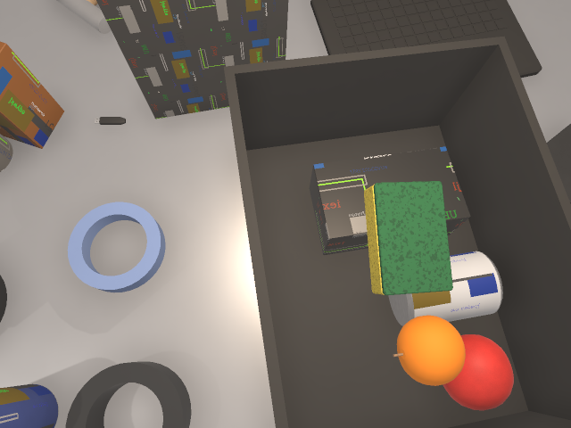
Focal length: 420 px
[request] Depth estimate for the can seen at (x=465, y=297), please. [centimetres] Tell me briefly.
[reply] 45.0 centimetres from the camera.
[request] Checking: how far is the plug seen at (x=110, y=120) from my camera right now? [centimetres] Answer in a sentence.
[reply] The depth is 57.9 centimetres.
[request] From the camera, how far is the spot at (x=467, y=176)? [centimetres] Tell me briefly.
[reply] Estimated at 54.0 centimetres.
